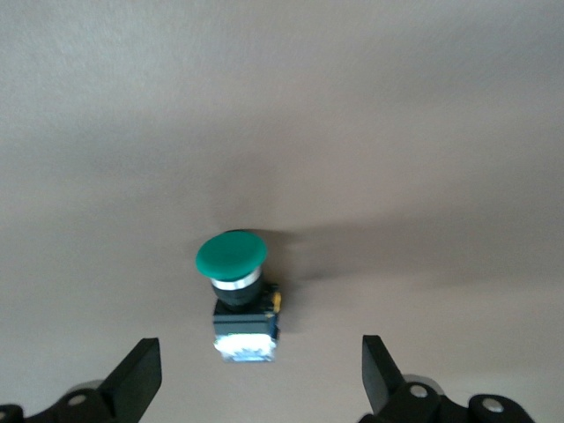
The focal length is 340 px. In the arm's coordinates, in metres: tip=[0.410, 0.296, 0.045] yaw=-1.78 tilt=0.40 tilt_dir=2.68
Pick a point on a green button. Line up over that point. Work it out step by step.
Green button: at (233, 253)
Where the gripper would land: (276, 278)
Error right in the picture ≈ -0.020 m
Error up in the picture ≈ 0.028 m
Picture right, in the arm's axes = (cos(yaw), sin(yaw)) = (cos(-1.78), sin(-1.78)) = (-0.208, -0.978)
Picture up, in the arm's axes = (-sin(yaw), cos(yaw)) = (0.978, -0.208)
Move = error right × picture right + error up × picture up = -0.020 × (-0.208, -0.978) + 0.028 × (0.978, -0.208) = (0.032, 0.014) m
Goal = tip + move = (0.410, 0.296) + (0.032, 0.014) = (0.442, 0.310) m
Distance to move = √(0.032² + 0.014²) = 0.035 m
Lined up before the move (within 0.02 m)? 0.035 ≥ 0.02, so no
